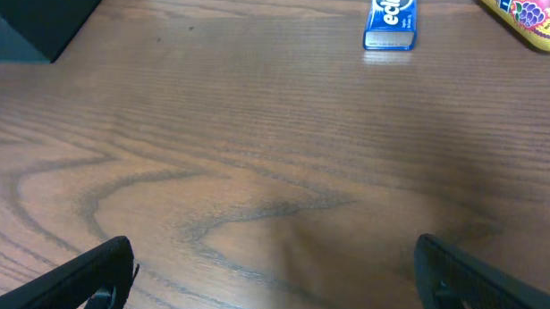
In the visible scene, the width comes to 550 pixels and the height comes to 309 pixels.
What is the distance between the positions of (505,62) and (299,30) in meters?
0.17

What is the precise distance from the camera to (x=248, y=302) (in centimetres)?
16.9

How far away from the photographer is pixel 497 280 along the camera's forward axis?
0.218 ft

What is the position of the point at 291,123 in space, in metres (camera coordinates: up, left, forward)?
(0.024, -0.013, 0.224)

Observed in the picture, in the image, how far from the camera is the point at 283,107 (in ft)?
0.76

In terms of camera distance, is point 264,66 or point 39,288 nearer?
point 39,288

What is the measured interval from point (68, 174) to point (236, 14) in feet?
0.73

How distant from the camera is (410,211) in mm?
177

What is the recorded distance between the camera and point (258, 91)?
24.6 cm

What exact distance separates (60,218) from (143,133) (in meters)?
0.09

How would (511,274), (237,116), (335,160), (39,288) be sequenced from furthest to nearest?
(237,116), (335,160), (511,274), (39,288)

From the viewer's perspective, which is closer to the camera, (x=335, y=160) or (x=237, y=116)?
(x=335, y=160)

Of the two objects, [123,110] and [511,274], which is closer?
[511,274]

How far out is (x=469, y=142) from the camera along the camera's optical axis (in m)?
0.19

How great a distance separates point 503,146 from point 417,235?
82mm

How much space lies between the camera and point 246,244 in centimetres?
18.6

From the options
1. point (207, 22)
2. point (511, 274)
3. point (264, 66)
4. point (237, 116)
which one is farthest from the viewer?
point (207, 22)

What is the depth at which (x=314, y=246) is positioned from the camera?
0.18m

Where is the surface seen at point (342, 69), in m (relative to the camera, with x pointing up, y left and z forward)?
(0.071, -0.056, 0.241)

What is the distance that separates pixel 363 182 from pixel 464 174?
0.06 m

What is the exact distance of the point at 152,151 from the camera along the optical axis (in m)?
0.24

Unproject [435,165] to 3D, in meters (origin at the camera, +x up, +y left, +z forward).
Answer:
(-0.007, -0.103, 0.188)

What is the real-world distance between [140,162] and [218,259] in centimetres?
10.8
